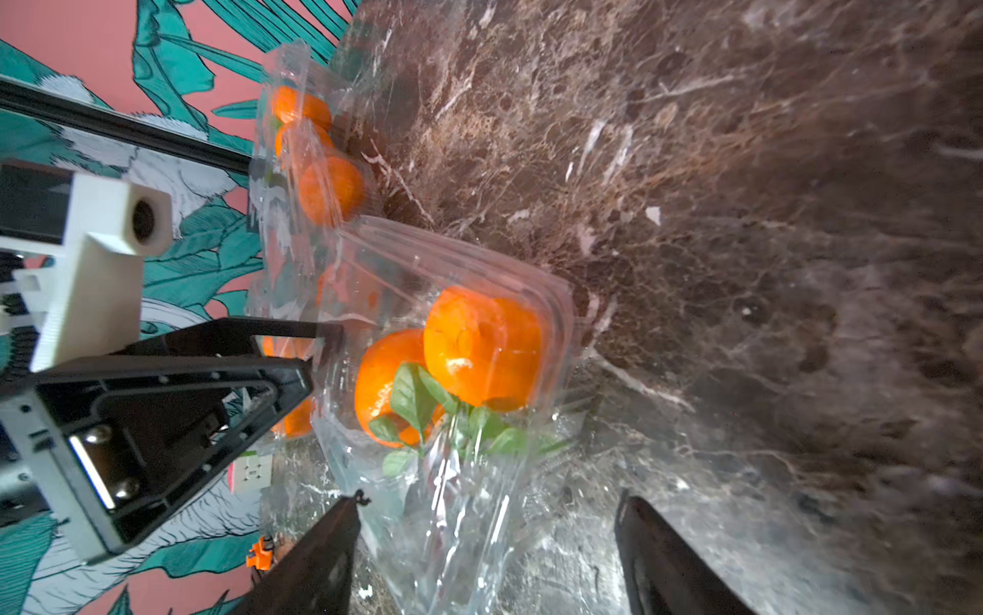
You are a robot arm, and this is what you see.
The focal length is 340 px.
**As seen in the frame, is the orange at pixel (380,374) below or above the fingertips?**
In the frame, the orange at pixel (380,374) is above the fingertips.

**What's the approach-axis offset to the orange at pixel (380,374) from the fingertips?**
About 8.0 centimeters, forward only.

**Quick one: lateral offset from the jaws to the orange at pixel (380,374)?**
Should be 5.5 centimeters to the left.

